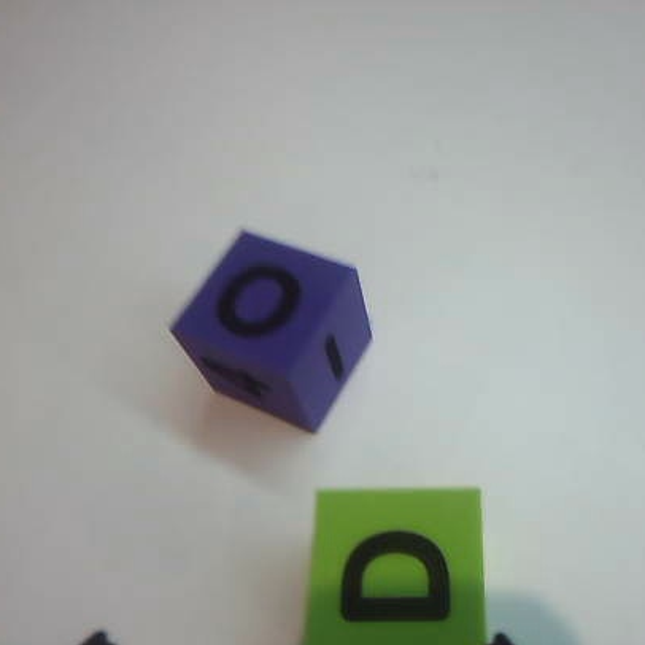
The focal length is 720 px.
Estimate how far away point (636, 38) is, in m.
0.376
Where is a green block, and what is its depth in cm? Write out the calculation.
Pixel: (396, 607)
Edges: (310, 584), (483, 584)
Apparent size = 483 - 310 = 173 px
Physical size ~ 5.0 cm
Distance from the camera = focal length * physical size / apparent size = 720 * 5.0 / 173 = 20.8 cm
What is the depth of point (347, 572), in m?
0.212
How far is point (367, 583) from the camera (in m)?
0.210
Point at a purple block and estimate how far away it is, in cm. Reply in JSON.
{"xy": [275, 326], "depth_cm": 25.7}
